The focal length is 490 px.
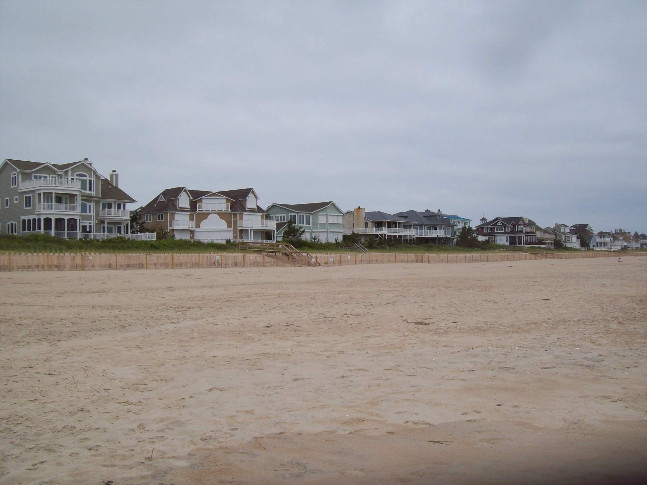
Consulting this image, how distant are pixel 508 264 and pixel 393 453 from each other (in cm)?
4799

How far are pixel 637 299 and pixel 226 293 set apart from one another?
1402 centimetres

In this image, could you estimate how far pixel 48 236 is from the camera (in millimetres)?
39750

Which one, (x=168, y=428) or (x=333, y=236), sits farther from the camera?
(x=333, y=236)

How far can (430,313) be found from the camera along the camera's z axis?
13.5m

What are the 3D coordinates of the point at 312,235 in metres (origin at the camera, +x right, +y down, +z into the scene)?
(-1.53, -1.01, 69.00)

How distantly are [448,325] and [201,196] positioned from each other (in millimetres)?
52547

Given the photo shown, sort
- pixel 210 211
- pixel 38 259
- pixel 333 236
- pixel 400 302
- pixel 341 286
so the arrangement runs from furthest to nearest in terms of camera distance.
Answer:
pixel 333 236 > pixel 210 211 > pixel 38 259 > pixel 341 286 > pixel 400 302

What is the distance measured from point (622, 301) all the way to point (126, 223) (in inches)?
1864

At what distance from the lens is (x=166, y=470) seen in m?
4.56

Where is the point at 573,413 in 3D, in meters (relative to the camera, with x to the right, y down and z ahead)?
(3.00, 2.04, 5.93)

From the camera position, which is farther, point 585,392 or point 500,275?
point 500,275

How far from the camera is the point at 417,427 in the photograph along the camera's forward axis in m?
5.52

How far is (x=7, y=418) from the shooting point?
5699 mm

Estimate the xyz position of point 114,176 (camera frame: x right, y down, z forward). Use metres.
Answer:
(-23.75, -7.47, 56.12)

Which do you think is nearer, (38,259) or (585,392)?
(585,392)

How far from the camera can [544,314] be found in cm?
1298

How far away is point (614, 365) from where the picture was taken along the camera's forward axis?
803 centimetres

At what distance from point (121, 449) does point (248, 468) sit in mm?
1381

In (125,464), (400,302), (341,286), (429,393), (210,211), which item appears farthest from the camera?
(210,211)

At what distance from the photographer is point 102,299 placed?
1638 centimetres

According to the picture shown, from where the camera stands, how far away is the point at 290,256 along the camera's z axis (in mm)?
41969

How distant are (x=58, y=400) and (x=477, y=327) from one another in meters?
8.53
